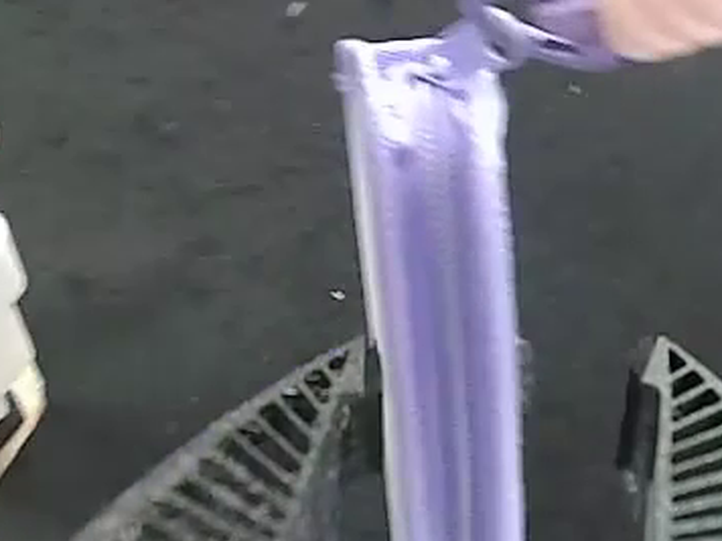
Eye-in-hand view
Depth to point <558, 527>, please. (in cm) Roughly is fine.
~32 cm.
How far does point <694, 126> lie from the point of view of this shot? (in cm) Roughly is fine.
~41 cm.
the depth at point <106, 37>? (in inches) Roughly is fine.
~16 in.
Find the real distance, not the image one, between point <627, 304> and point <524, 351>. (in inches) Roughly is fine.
~2 in.
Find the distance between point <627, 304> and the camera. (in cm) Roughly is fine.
~36 cm.
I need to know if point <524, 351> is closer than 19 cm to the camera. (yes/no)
No.
